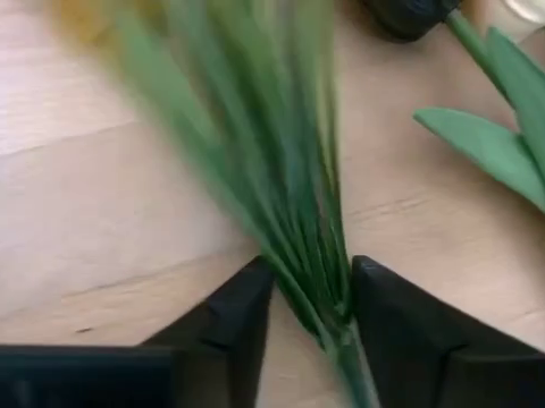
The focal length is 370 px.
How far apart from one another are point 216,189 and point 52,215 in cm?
4.7

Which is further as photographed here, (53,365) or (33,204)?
(33,204)

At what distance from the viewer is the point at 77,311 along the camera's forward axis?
0.099 meters

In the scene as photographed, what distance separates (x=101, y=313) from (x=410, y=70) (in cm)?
12.1

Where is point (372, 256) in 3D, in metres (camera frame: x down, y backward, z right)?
(0.016, -0.111, 0.030)

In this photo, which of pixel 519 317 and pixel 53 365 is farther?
pixel 519 317

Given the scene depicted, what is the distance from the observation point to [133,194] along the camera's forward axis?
105 mm

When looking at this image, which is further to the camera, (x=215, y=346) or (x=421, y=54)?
(x=421, y=54)

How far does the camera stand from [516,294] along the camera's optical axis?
0.114 meters

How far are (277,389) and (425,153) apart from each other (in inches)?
3.32

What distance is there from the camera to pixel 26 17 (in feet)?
0.363

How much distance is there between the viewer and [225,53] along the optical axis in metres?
0.112

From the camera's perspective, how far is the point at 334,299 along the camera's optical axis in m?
0.104

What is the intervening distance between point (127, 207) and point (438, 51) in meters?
0.113

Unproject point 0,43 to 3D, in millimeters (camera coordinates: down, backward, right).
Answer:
(-48, -108, -82)

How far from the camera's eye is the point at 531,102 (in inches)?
4.13

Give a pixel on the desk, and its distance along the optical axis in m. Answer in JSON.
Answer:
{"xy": [35, 194], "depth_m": 0.103}

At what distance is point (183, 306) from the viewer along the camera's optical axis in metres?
0.102
